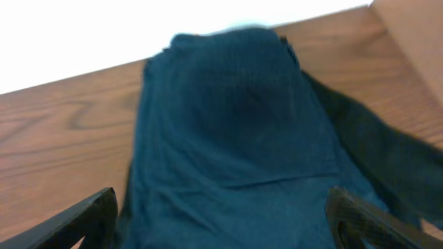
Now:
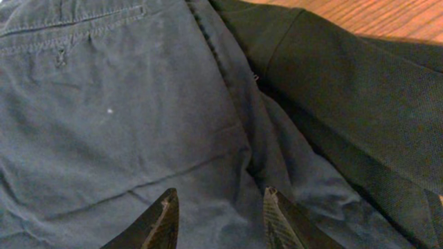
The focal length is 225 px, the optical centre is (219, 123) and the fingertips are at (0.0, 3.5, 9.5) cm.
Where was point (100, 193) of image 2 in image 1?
[256, 179]
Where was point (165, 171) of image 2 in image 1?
[297, 174]
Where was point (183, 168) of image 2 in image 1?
[308, 174]
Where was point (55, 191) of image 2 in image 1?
[227, 173]
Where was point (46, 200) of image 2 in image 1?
[221, 177]
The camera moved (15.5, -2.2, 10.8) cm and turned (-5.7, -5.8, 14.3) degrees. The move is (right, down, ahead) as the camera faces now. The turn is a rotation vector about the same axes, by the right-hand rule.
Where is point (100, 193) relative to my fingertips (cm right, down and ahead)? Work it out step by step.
In image 1: (256, 179)
Lens distortion: small
Without the rotation = (256, 179) rotated by (5.7, 5.8, -14.3) degrees = (289, 143)
Disparity in x = 289 - 100 = 189 px
Pixels from centre = 289 - 219 = 70 px
Depth = (focal length * move right - pixels from centre * move ahead) / disparity = (225 * 15.5 - 70 * 10.8) / 189 = (3487.5 - 756) / 189 = 2731.5 / 189 = 14.5 cm
Right of the camera = (x - centre x) * depth / focal length = (100 - 219) * 14.5 / 225 = -7.7 cm
Down from the camera = (y - centre y) * depth / focal length = (193 - 123) * 14.5 / 225 = 4.5 cm
Offset = (right, down, depth) - fingertips = (-7.7, 4.5, 14.5) - (0.0, 3.5, 9.5) = (-7.7, 1.0, 5.0) cm
Between the fingers? no
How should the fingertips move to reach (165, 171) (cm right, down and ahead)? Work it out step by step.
In image 1: (297, 174)
Lens distortion: small
Without the rotation = (297, 174) rotated by (5.7, 5.8, -14.3) degrees = (330, 129)
Disparity in x = 330 - 165 = 165 px
Pixels from centre = 330 - 219 = 111 px
Depth = (focal length * move right - pixels from centre * move ahead) / disparity = (225 * 15.5 - 111 * 10.8) / 165 = (3487.5 - 1198.8) / 165 = 2288.7 / 165 = 13.9 cm
Right of the camera = (x - centre x) * depth / focal length = (165 - 219) * 13.9 / 225 = -3.3 cm
Down from the camera = (y - centre y) * depth / focal length = (171 - 123) * 13.9 / 225 = 3.0 cm
Offset = (right, down, depth) - fingertips = (-3.3, 3.0, 13.9) - (0.0, 3.5, 9.5) = (-3.3, -0.5, 4.4) cm
Between the fingers? no
